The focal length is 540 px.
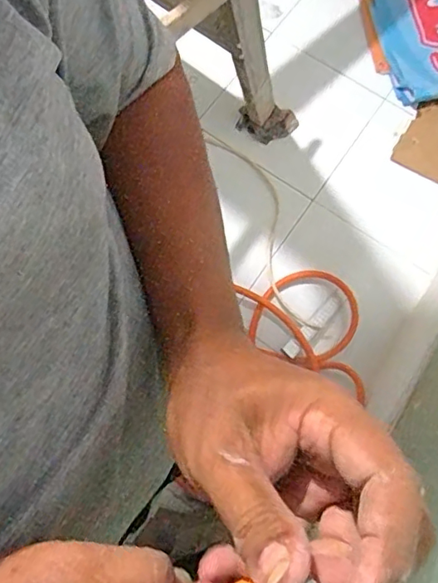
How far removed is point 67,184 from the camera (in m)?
0.216

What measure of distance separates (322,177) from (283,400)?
4.343 feet

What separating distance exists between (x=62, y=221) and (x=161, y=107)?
166 millimetres

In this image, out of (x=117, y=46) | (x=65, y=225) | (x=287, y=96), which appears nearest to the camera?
(x=65, y=225)

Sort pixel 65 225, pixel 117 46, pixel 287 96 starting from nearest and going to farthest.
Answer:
pixel 65 225 < pixel 117 46 < pixel 287 96

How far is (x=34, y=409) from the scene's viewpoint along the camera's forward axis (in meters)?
0.254

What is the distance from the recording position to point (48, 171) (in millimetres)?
204

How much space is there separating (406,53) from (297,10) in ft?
1.171

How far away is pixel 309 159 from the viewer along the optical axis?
1484 mm

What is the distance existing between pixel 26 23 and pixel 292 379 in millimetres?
181

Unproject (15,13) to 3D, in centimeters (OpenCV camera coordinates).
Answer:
(-7.6, -10.4, 18.9)

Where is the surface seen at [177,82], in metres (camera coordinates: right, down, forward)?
(-0.029, -0.148, 0.361)

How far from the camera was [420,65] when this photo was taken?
1.535 meters

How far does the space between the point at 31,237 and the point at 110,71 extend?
13.3cm

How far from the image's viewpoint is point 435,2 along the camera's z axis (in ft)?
5.167

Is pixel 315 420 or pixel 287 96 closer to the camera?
pixel 315 420

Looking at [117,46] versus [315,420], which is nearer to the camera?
[315,420]

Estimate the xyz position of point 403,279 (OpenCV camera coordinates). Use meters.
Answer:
(0.471, -0.037, 1.380)

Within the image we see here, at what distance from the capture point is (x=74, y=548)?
0.224 meters

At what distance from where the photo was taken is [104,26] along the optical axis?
0.271 metres

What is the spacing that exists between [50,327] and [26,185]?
73 millimetres

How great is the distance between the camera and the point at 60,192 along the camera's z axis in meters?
0.212
